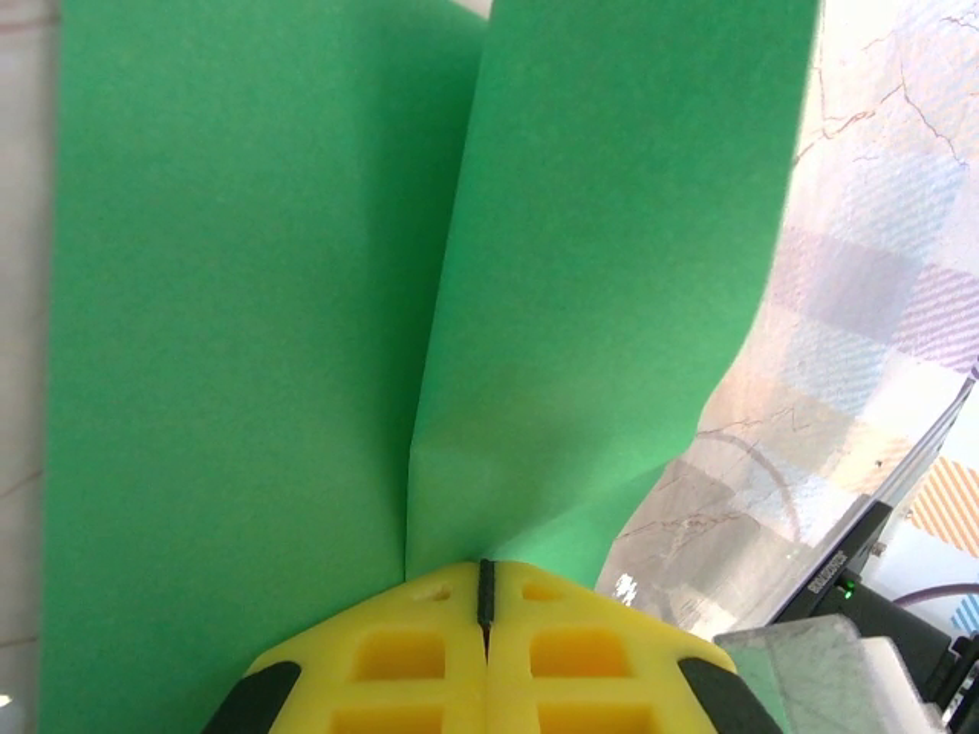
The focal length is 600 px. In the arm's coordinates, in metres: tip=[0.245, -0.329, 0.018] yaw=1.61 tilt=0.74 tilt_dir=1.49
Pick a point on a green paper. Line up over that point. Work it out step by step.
Green paper: at (623, 179)
Where the gripper would land: (472, 584)
Gap right in the picture ≈ 0.011 m
Gap up in the picture ≈ 0.064 m
Picture right, in the arm's axes = (cos(yaw), sin(yaw)) = (cos(1.61), sin(1.61)) = (-0.039, 0.999)
Picture up, in the arm's axes = (-sin(yaw), cos(yaw)) = (-0.999, -0.039)
Move = gap right · picture right + gap up · picture up = 0.011 · (-0.039, 0.999) + 0.064 · (-0.999, -0.039) = (-0.064, 0.008) m
New position = tip + move = (0.245, -0.329) + (-0.064, 0.008) = (0.181, -0.321) m
Distance to move = √((-0.064)² + 0.008²) = 0.064 m
Lined up before moving (within 0.02 m)? 0.064 ≥ 0.02, so no
